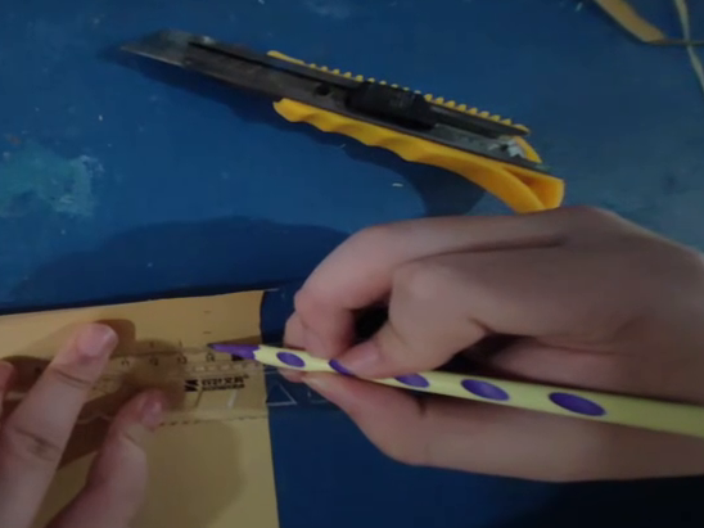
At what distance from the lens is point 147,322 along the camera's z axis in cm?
13.3

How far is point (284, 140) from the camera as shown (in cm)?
15.9

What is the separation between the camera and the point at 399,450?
131 mm

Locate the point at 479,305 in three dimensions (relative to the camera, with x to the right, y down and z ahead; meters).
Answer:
(0.022, 0.010, 0.110)

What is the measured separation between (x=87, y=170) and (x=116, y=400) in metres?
0.11

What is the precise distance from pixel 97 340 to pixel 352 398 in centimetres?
7.6

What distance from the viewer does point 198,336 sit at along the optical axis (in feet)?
0.47

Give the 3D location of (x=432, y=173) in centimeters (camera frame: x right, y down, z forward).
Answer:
(2.8, -4.7, 19.7)

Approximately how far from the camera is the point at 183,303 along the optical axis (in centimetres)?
14.0

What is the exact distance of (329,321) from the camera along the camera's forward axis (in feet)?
0.42

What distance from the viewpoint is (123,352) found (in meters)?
0.13

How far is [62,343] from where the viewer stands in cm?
11.6

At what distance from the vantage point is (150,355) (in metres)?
0.14

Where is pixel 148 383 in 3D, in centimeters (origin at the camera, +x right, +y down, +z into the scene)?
(-6.3, 5.7, 13.4)
